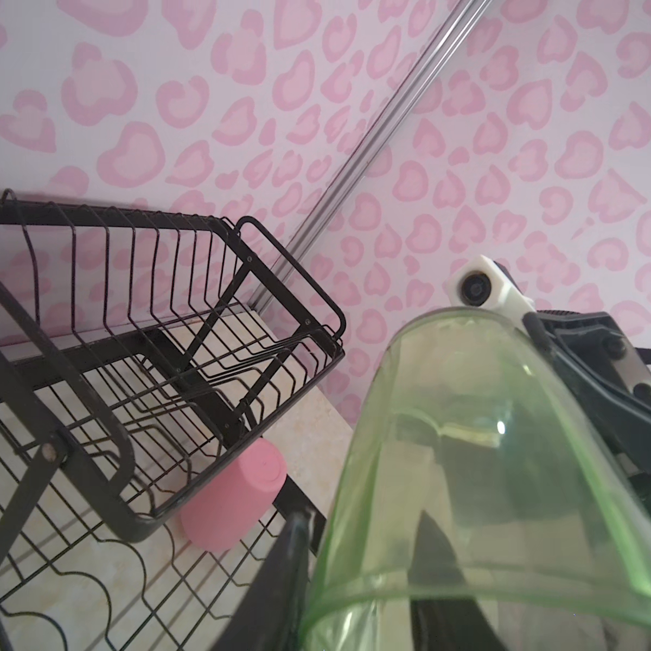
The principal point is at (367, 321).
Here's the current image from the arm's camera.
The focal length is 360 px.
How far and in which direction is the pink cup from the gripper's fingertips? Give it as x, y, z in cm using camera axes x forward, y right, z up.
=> 26.8, -12.4, -11.4
